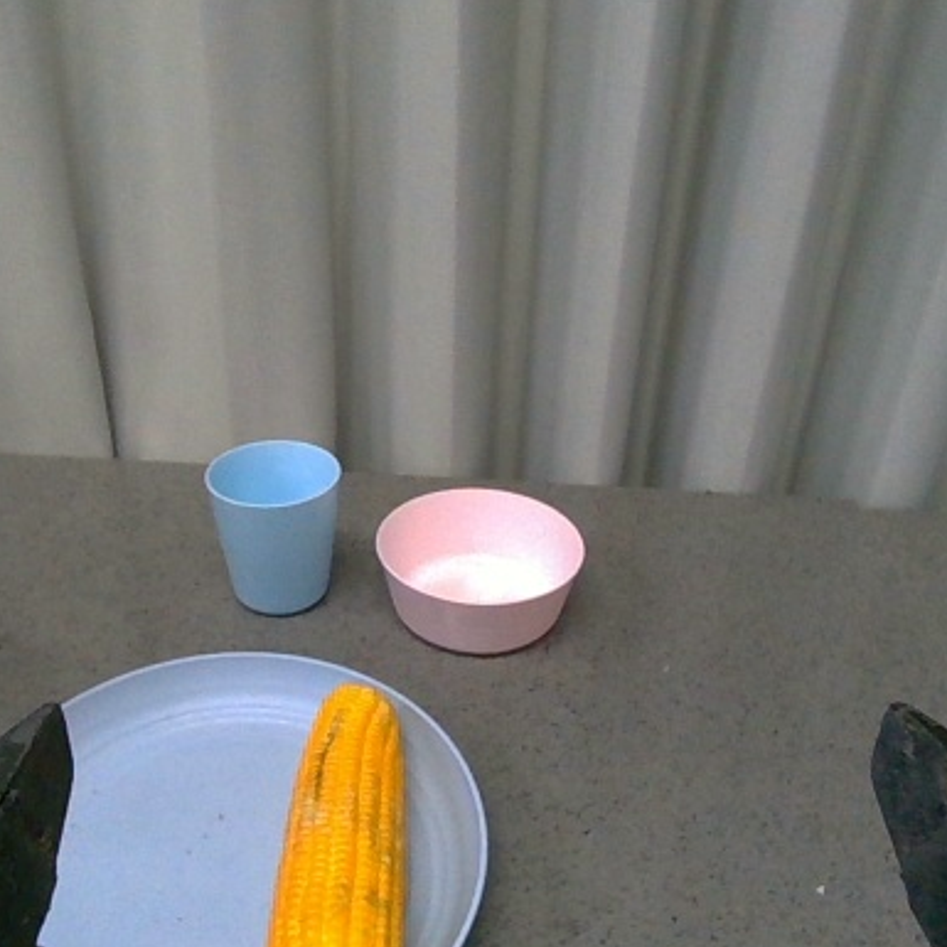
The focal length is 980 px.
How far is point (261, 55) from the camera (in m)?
0.59
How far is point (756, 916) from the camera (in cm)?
39.5
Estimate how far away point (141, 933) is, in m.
0.39
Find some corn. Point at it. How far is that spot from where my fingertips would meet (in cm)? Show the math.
Where the fingertips would meet: pixel (449, 728), depth ≈ 10.0 cm
Corn: pixel (335, 938), depth ≈ 34.0 cm
Forward = object depth − fingertip depth = 34.0 − 10.0 = 24.0 cm
Right of the fingertips ≈ -2.1 cm
Down from the fingertips ≈ 12.7 cm
Distance = √(forward² + right² + down²) = √(24.0² + (-2.1)² + 12.7²) = 27.2 cm
